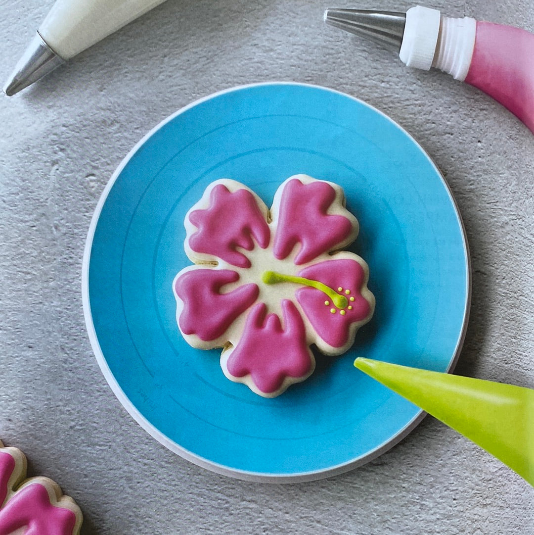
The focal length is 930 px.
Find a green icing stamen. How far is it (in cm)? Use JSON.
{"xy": [306, 283], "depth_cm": 32.5}
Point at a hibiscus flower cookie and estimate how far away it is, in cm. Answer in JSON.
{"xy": [272, 280], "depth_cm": 32.8}
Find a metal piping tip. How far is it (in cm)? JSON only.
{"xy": [370, 24], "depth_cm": 34.9}
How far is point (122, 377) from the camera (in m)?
0.340
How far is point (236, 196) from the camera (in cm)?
33.3
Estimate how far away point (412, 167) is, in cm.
34.4
